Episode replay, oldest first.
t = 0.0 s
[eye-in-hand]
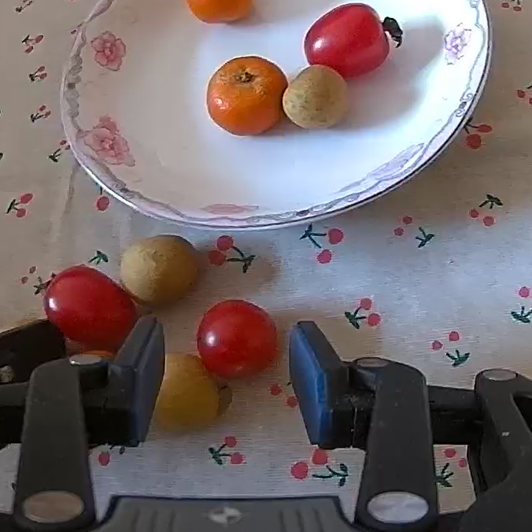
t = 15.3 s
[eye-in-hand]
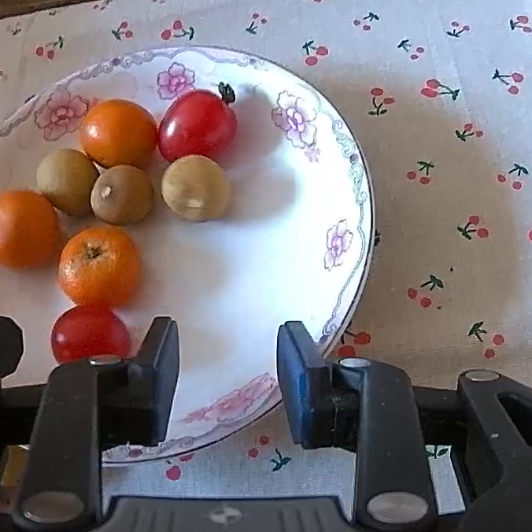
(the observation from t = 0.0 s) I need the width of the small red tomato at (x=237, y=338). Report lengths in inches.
1.1 inches
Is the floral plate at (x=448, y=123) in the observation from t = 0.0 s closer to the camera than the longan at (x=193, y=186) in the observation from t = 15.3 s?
yep
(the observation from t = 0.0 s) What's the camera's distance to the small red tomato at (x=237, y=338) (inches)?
7.6 inches
